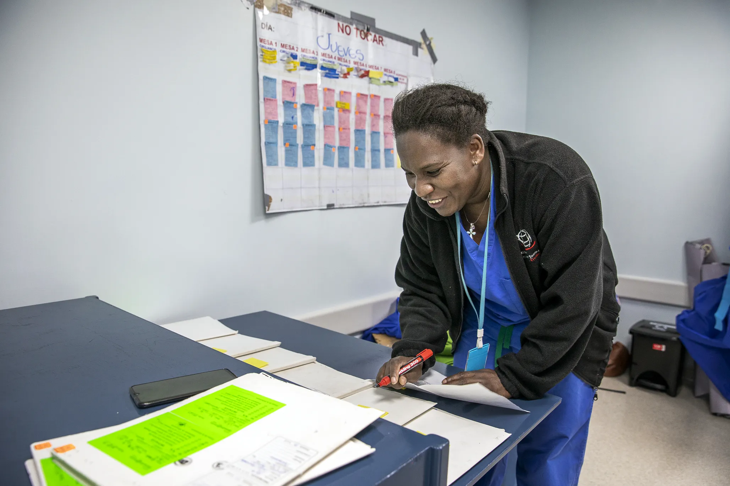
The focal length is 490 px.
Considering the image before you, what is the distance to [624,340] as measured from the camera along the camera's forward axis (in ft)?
10.9

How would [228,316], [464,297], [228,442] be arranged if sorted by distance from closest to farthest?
[228,442] < [464,297] < [228,316]

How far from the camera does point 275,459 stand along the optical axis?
1.88 ft

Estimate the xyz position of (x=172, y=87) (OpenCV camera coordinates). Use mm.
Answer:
(-654, -531, 1667)

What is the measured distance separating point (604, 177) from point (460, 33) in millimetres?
1423

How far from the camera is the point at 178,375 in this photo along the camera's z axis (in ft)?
2.80

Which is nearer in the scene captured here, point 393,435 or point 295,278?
point 393,435

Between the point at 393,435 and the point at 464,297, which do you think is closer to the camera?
the point at 393,435

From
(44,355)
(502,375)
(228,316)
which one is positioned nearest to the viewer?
(44,355)

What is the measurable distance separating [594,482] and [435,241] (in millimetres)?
1413

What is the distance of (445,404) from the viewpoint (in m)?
1.14

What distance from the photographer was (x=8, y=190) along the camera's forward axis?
1.35 meters

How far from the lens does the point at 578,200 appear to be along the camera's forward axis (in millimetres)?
1112

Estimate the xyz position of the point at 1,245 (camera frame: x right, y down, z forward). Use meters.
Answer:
(-1.01, 0.01, 1.36)

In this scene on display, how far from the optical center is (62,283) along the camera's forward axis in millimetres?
1475

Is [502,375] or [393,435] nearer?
[393,435]

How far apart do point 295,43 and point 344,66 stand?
0.29 metres

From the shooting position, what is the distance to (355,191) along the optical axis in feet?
7.67

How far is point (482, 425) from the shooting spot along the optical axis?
1.03m

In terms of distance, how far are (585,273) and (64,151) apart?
57.5 inches

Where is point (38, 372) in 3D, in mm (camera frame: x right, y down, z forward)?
(-571, 226, 857)

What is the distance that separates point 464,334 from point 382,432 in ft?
2.86

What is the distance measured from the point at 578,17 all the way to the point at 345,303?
2626 mm
